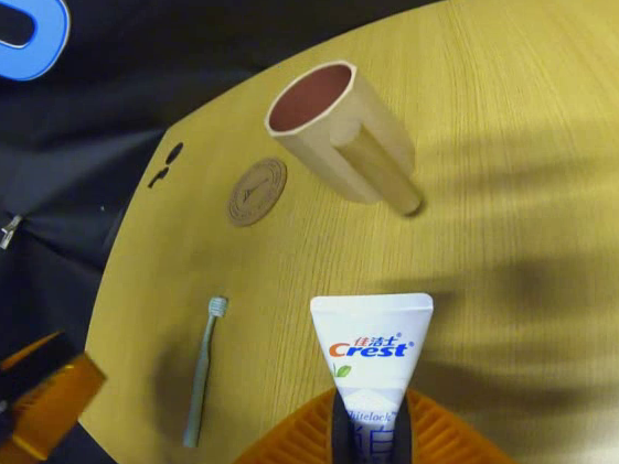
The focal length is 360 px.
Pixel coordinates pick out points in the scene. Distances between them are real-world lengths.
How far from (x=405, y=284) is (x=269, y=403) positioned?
15.7 cm

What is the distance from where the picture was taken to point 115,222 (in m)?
0.976

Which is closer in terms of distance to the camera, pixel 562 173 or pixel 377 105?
pixel 562 173

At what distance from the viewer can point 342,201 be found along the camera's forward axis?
12.12 inches

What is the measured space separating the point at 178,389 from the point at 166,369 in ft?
0.134

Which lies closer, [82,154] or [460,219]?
[460,219]

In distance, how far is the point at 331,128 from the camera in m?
0.221

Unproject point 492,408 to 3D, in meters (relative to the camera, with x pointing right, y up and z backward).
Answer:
(0.098, -0.113, -0.156)

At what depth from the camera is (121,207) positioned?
955 mm

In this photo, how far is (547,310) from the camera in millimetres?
162

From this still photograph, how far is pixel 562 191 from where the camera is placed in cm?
18.5

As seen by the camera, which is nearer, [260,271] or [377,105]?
[377,105]

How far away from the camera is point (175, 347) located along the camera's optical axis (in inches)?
14.79

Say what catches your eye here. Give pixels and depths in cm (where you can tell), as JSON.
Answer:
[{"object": "white toothpaste tube", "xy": [371, 348], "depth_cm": 12.1}, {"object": "toothbrush", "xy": [202, 370], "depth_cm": 32.2}, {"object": "cup", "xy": [332, 128]}]

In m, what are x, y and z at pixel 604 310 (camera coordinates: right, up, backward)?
(0.158, -0.049, -0.139)

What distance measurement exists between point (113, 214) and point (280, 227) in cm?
83.5

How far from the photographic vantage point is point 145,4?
38.3 cm

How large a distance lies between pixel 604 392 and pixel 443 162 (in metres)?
0.217
